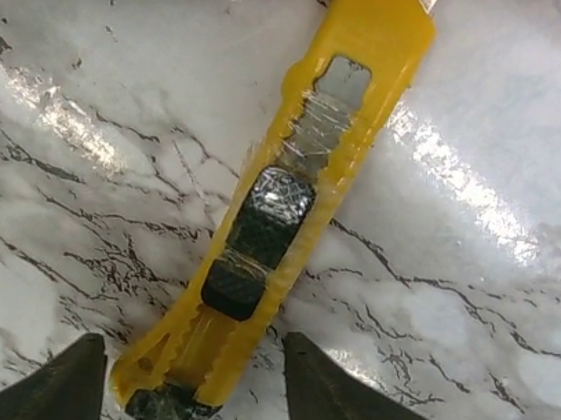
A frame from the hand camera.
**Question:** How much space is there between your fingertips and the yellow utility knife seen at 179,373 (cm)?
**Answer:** approx. 0.9 centimeters

